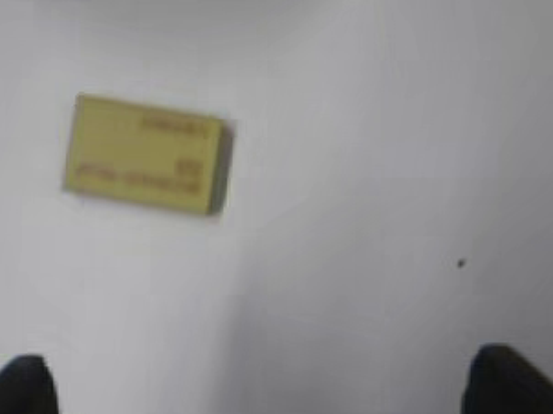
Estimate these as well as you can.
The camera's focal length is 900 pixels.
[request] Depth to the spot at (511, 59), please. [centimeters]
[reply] 20.3
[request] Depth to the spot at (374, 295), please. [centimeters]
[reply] 20.2
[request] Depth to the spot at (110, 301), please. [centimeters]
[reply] 20.2
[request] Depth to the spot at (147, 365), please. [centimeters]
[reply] 20.2
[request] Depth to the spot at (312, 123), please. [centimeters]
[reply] 20.3
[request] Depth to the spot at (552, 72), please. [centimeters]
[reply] 20.3
